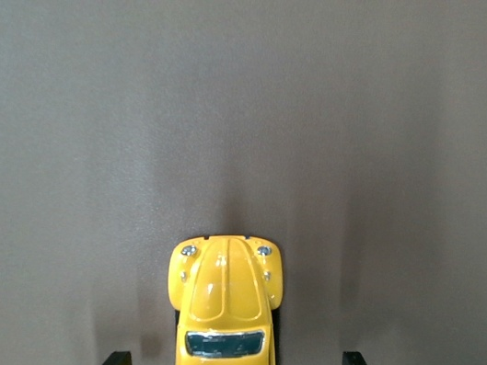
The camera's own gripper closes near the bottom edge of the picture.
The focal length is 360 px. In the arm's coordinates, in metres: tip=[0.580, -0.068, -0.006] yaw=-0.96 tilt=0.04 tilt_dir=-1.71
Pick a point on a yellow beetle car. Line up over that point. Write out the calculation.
Yellow beetle car: at (227, 345)
Spot straight below the gripper: (238, 359)
Offset right in the picture ≈ -0.003 m
Offset up in the picture ≈ 0.019 m
Picture right, in the arm's axes = (cos(yaw), sin(yaw)) = (cos(-0.96), sin(-0.96)) = (0.574, -0.819)
Picture up, in the arm's axes = (-sin(yaw), cos(yaw)) = (0.819, 0.574)
Move = offset right × picture right + offset up × picture up = -0.003 × (0.574, -0.819) + 0.019 × (0.819, 0.574) = (0.014, 0.013) m
Goal = tip + move = (0.580, -0.068) + (0.014, 0.013) = (0.594, -0.055) m
Distance to move = √(0.014² + 0.013²) = 0.019 m
Lined up already (within 0.02 m)? 0.019 < 0.02, so yes
